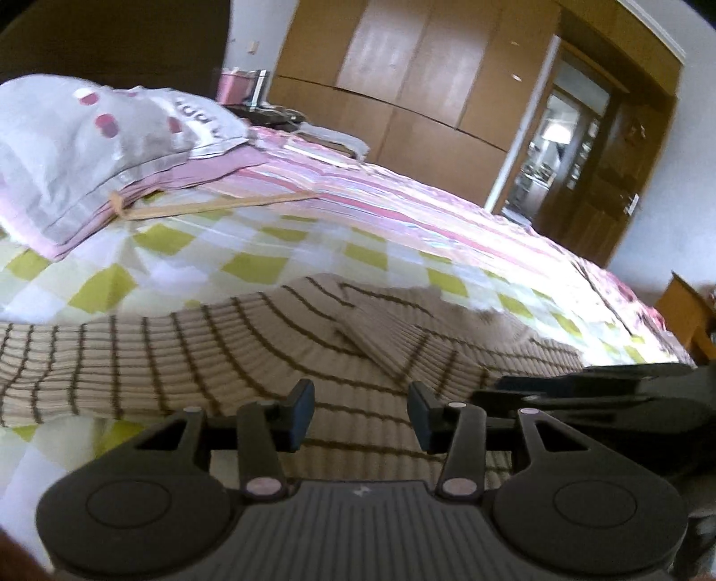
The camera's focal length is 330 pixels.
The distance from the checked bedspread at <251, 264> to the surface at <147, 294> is twelve centimetres.
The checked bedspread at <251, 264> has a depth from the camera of thirty-three centimetres.
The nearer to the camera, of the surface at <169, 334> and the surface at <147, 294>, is the surface at <169, 334>.
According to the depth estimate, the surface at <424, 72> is one hundred seventy-four centimetres from the camera.
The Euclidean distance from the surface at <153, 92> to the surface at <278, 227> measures forty-two centimetres.
